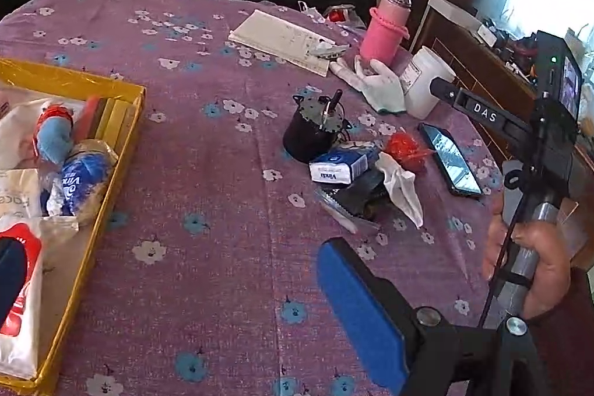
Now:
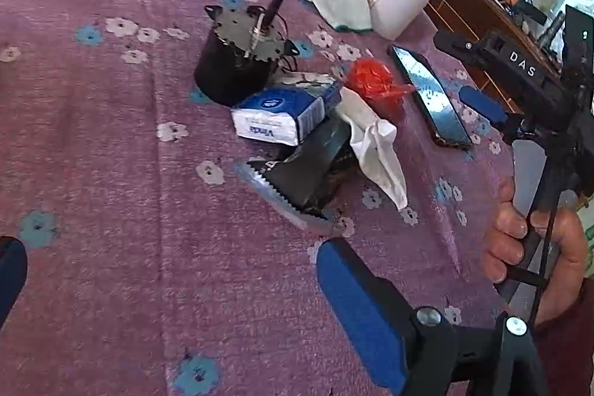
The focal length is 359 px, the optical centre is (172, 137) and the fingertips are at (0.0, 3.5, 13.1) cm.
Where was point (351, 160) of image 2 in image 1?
[385, 196]
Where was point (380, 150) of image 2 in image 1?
[404, 188]
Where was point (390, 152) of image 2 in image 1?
[411, 190]
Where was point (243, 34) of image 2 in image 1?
[317, 114]
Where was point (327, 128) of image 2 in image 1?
[369, 174]
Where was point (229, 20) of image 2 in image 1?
[308, 105]
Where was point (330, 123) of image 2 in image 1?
[371, 172]
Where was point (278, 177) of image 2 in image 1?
[341, 196]
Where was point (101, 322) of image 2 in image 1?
[237, 277]
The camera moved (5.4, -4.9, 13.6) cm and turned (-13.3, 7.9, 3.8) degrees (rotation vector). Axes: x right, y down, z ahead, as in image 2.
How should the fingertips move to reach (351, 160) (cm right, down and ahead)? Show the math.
Match in image 1: (385, 196)
Lens distortion: too large to triangulate
Depth ≈ 21.9 cm
Right of the camera ≈ 12.0 cm
Down from the camera ≈ 1.6 cm
Offset = (right, down, depth) − fingertips = (12.0, 1.6, 21.9) − (0.0, 3.5, 13.1) = (12.0, -1.9, 8.8) cm
Between the fingers? no
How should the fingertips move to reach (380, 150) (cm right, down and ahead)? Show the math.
Match in image 1: (404, 188)
Lens distortion: too large to triangulate
Depth ≈ 21.3 cm
Right of the camera ≈ 14.0 cm
Down from the camera ≈ 0.9 cm
Offset = (right, down, depth) − fingertips = (14.0, 0.9, 21.3) − (0.0, 3.5, 13.1) = (14.0, -2.6, 8.2) cm
Between the fingers? no
